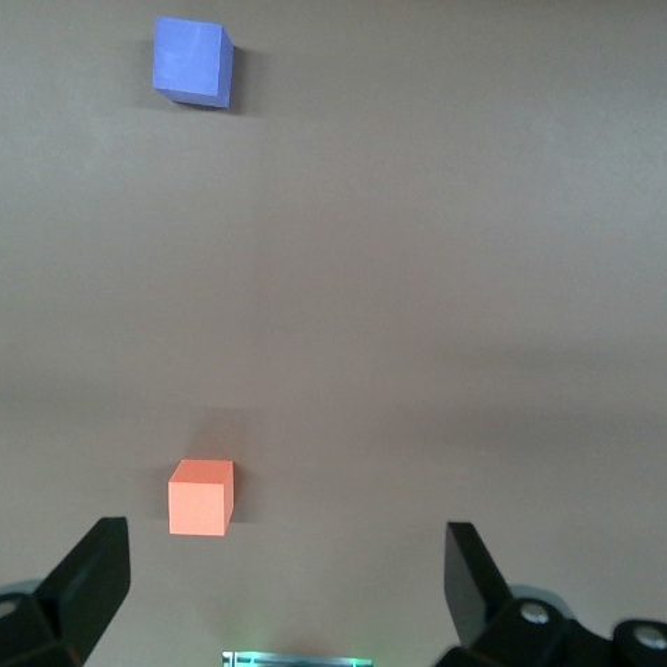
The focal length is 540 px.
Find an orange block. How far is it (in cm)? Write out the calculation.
Pixel: (202, 498)
Edges: (200, 459), (200, 535)
Size in the image = 535 - 459 = 76 px
True size ≈ 8.4 cm
Distance from the camera = focal length × true size / size in the image = 540 × 8.4 / 76 = 59.7 cm
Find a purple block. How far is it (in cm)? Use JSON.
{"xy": [192, 60], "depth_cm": 48.2}
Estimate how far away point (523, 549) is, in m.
0.663
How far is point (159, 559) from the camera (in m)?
0.664
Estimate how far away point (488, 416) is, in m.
0.624
